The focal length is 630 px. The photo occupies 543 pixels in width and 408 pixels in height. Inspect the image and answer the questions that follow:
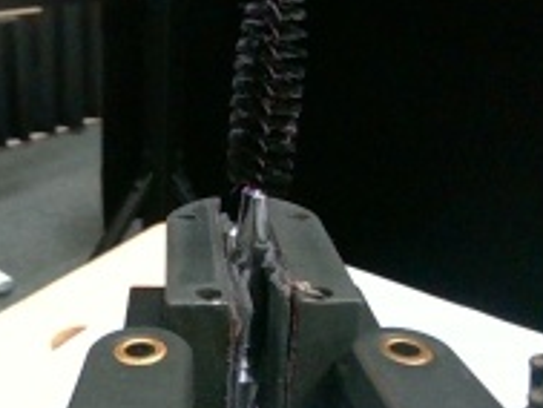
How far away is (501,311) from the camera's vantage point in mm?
1236

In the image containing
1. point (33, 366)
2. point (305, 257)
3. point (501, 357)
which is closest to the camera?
point (305, 257)

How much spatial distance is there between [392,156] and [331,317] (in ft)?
3.977

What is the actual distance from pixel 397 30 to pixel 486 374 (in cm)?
79.4

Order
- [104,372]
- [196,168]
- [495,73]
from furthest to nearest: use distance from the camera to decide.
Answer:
[196,168], [495,73], [104,372]

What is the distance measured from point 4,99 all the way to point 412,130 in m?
1.763

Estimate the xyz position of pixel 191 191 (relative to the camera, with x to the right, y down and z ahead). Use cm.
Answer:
(-21.5, -3.3, 163.3)

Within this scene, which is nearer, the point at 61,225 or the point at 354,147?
the point at 354,147

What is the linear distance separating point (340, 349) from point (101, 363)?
0.098 feet

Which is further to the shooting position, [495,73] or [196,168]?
[196,168]

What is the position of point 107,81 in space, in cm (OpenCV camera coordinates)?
(-39.8, -29.5, 148.4)

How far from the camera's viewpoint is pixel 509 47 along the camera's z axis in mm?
1096

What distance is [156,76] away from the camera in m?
1.492

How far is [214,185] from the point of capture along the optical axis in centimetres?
158.2

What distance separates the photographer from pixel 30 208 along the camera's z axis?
80.02 inches

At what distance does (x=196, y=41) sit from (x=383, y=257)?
25.32 inches

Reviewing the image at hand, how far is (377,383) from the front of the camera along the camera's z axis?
0.225ft

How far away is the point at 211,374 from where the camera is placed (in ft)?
0.256

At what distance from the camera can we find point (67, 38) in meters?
2.534

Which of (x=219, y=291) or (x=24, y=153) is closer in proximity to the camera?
(x=219, y=291)

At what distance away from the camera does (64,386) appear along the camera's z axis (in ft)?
1.497

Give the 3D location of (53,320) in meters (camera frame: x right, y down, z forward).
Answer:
(-0.204, 0.109, 0.556)

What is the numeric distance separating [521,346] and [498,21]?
0.679m
